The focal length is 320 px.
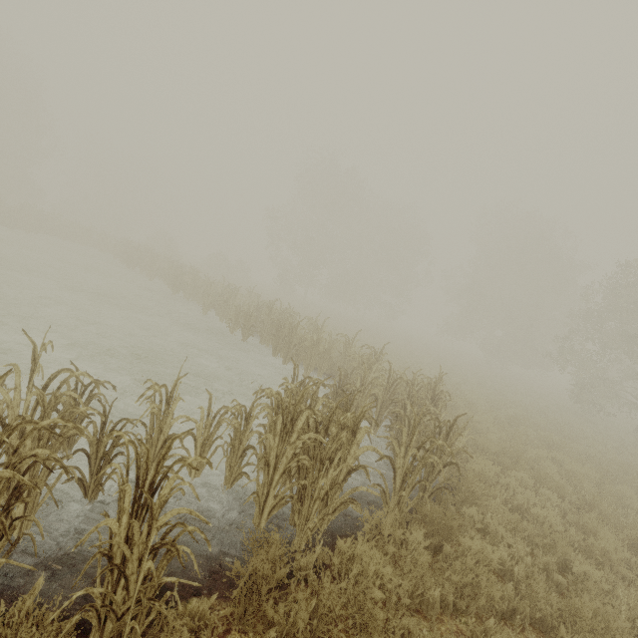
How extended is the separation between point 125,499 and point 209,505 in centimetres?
247

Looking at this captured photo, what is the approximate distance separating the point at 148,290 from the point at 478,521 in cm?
1873

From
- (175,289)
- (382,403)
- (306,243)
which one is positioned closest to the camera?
(382,403)

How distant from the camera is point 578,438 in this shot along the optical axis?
1380 centimetres

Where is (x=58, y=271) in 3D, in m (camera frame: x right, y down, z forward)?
(-13.38, -2.43, 16.38)

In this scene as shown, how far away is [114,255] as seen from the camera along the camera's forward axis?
2594 centimetres

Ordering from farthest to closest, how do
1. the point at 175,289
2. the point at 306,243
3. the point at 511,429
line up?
the point at 306,243 > the point at 175,289 > the point at 511,429

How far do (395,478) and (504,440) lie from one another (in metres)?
7.27

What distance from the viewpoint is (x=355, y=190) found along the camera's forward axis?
34438mm

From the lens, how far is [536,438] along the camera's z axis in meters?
11.4

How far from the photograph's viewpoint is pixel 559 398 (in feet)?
83.5

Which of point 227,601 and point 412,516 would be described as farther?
point 412,516

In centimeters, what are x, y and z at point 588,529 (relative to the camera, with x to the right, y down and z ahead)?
(514, 402, 608)

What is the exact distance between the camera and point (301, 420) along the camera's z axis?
13.3 feet

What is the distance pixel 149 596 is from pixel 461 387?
15.7 meters

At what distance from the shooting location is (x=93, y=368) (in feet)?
25.1

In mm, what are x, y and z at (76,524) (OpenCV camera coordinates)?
(-2697, 2288, 3545)

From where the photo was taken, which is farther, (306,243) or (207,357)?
(306,243)

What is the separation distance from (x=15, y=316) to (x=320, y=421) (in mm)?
9993

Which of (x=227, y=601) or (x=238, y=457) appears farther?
(x=238, y=457)

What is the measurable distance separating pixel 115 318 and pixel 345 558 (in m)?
11.7

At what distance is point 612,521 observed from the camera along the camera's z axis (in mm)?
6699
